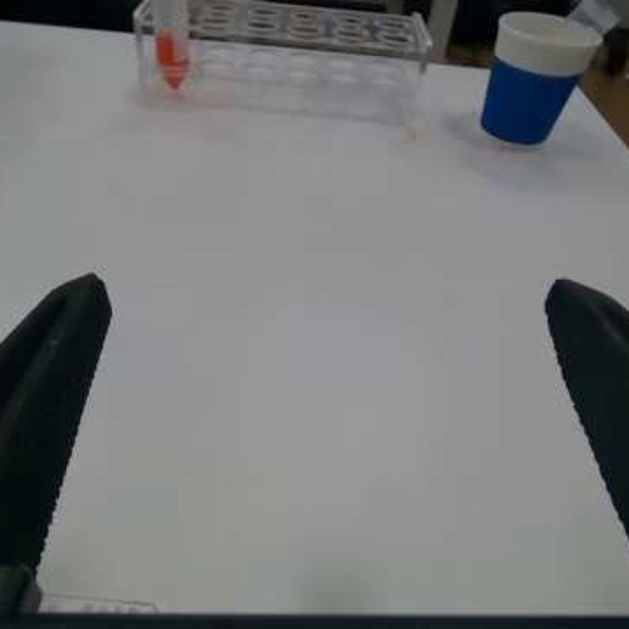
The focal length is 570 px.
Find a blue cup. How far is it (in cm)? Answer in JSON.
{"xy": [544, 44], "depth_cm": 41.7}
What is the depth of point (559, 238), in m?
0.393
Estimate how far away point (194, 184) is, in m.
0.407
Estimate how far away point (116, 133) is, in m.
0.454
